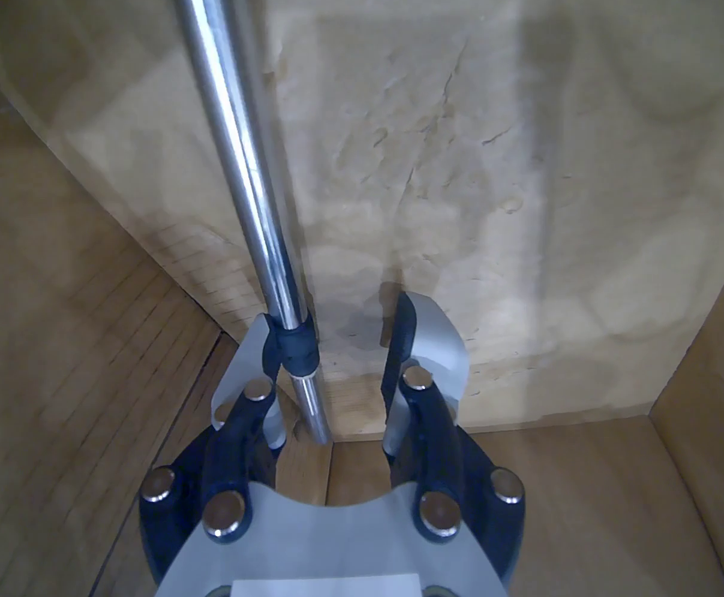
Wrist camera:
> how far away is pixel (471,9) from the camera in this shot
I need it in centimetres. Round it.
7
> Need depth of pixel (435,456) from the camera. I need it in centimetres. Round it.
7
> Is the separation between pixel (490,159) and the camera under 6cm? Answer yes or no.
No.
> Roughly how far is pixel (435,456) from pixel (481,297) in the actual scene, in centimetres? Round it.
9
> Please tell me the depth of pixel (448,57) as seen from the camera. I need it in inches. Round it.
3
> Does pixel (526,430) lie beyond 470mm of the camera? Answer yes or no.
No.
